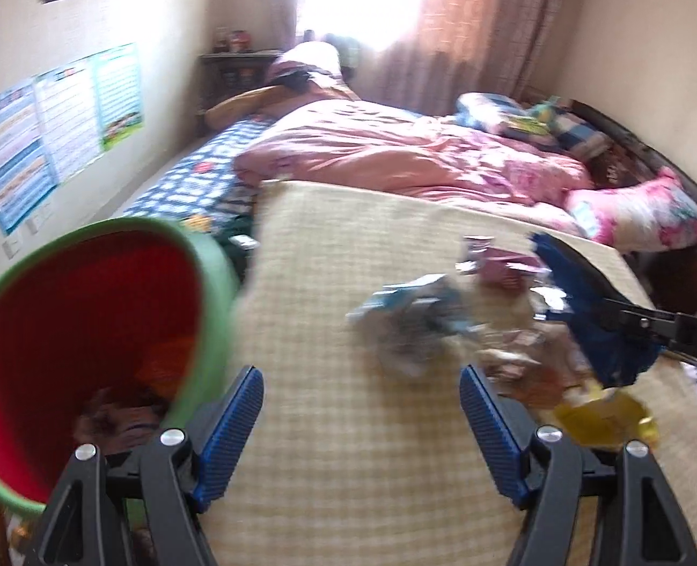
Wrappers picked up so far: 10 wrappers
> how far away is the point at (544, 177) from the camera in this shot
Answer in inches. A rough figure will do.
~45 inches
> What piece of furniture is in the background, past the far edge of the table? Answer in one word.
Bed
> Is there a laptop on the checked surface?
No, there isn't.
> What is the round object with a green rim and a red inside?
It is a plastic bin or tub with some wrappers in it.
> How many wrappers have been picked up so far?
10 wrappers
